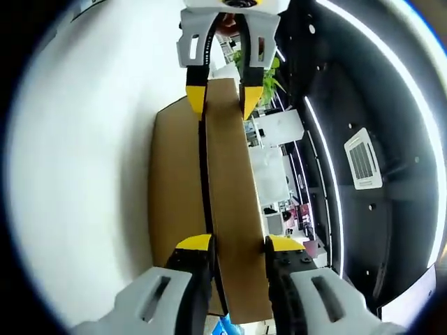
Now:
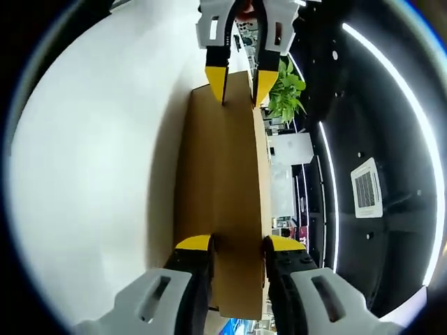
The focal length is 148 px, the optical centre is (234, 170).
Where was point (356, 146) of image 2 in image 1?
[346, 117]
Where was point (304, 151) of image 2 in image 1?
[294, 127]
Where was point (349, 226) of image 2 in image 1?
[350, 198]
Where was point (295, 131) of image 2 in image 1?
[282, 109]
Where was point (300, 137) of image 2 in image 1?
[288, 115]
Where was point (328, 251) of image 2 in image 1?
[333, 225]
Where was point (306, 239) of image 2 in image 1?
[310, 216]
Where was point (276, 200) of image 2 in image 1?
[270, 186]
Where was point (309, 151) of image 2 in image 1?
[299, 127]
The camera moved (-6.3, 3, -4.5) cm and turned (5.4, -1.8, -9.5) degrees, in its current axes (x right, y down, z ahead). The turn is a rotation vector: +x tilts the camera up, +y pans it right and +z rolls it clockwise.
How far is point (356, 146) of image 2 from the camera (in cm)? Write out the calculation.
Same point in image 1: (346, 117)
Lens distortion: too large to triangulate
Estimated depth ≈ 219.3 cm
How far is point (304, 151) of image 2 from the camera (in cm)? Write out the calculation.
Same point in image 1: (294, 127)
Lens distortion: too large to triangulate
Estimated depth ≈ 523.2 cm
